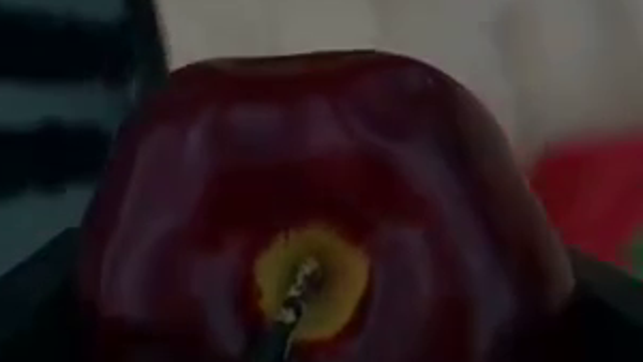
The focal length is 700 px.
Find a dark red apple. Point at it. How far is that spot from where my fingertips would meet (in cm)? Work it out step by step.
Where the fingertips would meet: at (311, 256), depth: about 10.9 cm
Dark red apple: at (307, 163), depth: about 7.6 cm
Ahead = object depth - fingertip depth = 7.6 - 10.9 = -3.3 cm
Right of the fingertips: about -0.4 cm
Down from the fingertips: about -1.6 cm
Total distance = sqrt(ahead^2 + right^2 + down^2) = sqrt((-3.3)^2 + (-0.4)^2 + (-1.6)^2) = 3.7 cm
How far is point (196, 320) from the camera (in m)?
0.07
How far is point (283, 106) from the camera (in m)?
0.08
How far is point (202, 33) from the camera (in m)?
0.34
